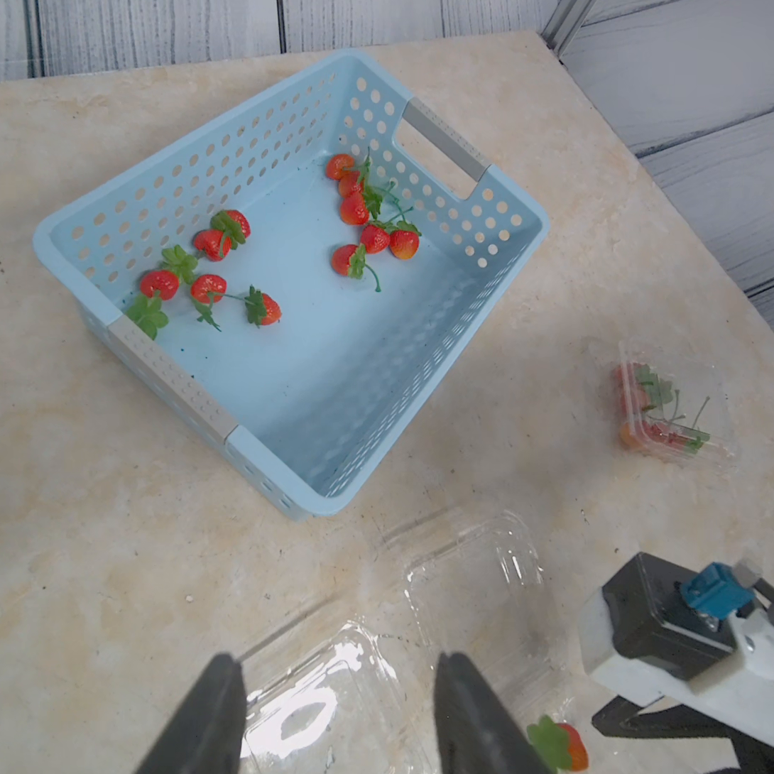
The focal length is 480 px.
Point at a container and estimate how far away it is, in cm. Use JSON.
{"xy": [668, 390], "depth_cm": 42.6}
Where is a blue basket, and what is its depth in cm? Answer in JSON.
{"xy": [304, 396], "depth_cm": 33.7}
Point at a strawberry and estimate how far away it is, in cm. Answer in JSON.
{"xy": [162, 280], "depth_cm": 32.5}
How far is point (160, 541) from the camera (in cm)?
28.0
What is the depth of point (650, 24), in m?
0.596
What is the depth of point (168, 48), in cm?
43.1
